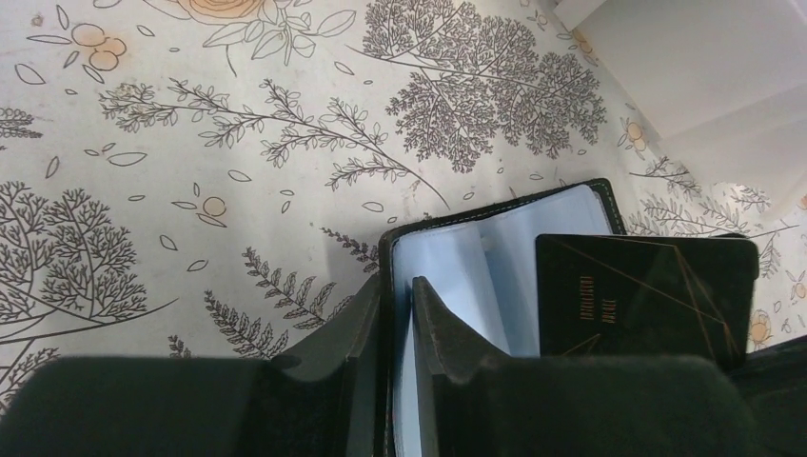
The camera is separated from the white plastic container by 18 centimetres.
